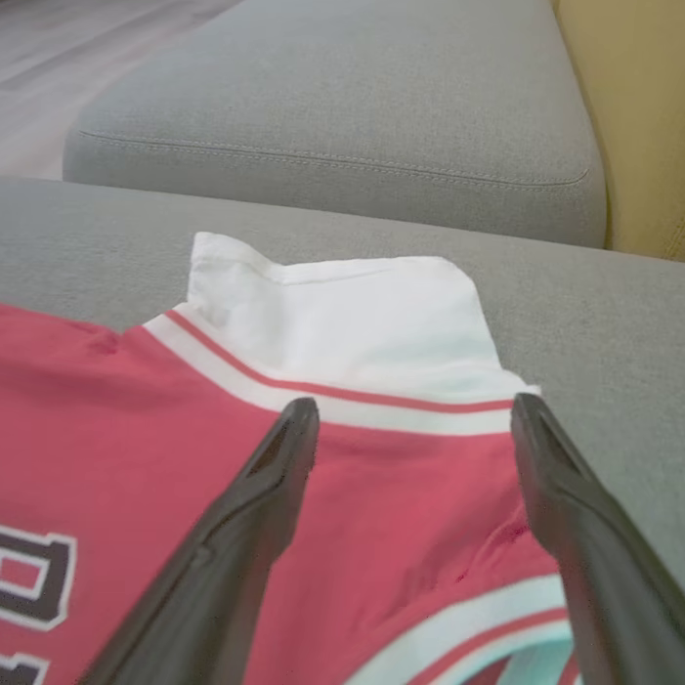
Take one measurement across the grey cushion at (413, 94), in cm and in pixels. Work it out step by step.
Real size ≈ 49.2 cm
Endpoints: (145, 61), (587, 116)
Size in pixels = √((587 − 145)² + (116 − 61)²) = 445 px
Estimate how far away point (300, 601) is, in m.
0.13
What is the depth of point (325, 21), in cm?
61.6
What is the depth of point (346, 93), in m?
0.47
